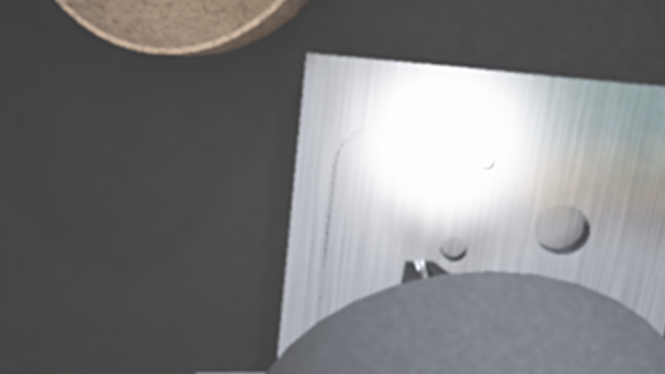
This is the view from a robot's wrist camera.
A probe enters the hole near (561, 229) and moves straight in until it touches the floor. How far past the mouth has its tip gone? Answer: around 0.8 cm
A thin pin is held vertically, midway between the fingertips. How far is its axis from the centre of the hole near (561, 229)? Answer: around 5.4 cm
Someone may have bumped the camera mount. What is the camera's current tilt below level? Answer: around 73 degrees
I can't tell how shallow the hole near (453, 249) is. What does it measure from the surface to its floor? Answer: around 0.7 cm
